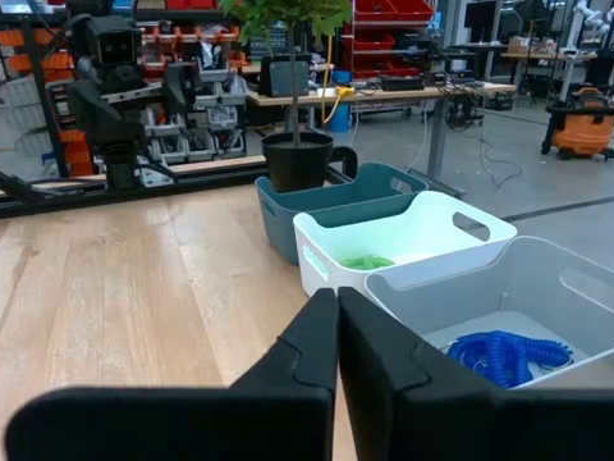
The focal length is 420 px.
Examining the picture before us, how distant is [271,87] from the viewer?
2295mm

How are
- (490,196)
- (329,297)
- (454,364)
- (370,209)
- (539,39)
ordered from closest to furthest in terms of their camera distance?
1. (454,364)
2. (329,297)
3. (370,209)
4. (490,196)
5. (539,39)

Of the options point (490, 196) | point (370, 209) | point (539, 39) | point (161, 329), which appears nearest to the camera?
point (161, 329)

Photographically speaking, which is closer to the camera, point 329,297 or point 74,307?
point 329,297

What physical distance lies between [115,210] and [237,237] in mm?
240

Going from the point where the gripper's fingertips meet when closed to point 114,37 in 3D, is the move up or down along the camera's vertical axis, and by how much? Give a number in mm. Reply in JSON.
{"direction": "up", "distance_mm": 250}

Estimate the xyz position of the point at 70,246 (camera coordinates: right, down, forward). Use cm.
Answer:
(-32.1, 2.2, 54.8)

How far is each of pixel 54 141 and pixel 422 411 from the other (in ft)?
9.739

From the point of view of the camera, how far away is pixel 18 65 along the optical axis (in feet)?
7.646

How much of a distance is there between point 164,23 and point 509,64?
509.4 cm

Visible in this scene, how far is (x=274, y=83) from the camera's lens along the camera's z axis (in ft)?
7.506

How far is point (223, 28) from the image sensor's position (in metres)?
2.153

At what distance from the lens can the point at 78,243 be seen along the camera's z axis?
1.824ft

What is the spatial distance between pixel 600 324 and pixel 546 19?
612.9 cm

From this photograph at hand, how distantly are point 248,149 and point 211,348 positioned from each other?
7.908ft

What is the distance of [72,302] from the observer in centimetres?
43.1

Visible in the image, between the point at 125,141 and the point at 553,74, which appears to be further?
the point at 553,74

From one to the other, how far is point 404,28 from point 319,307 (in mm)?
4651

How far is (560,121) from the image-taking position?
145.32 inches

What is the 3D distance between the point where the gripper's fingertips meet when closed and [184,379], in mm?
270

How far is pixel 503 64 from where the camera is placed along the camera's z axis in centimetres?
562.2

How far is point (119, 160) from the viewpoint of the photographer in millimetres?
677

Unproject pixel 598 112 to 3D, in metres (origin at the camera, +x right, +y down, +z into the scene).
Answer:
(2.457, -0.999, 3.560)

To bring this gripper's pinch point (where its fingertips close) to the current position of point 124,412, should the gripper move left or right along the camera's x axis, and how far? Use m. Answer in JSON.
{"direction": "left", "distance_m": 0.022}

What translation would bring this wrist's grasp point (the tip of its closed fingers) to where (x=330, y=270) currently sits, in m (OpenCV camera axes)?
(0.014, 0.016, 0.254)

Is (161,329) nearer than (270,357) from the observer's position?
No

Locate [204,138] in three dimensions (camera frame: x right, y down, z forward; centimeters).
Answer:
(-59.1, -52.2, 235.1)
